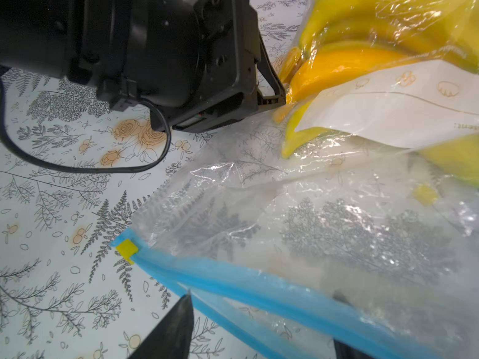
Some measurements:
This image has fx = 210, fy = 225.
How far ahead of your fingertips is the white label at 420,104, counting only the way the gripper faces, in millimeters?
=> 77 millimeters more.
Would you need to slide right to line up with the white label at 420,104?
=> Yep
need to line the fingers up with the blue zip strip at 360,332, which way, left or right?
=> The blue zip strip at 360,332? right.
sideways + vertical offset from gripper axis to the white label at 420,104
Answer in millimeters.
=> Move the gripper 100 millimeters to the right and 73 millimeters up.
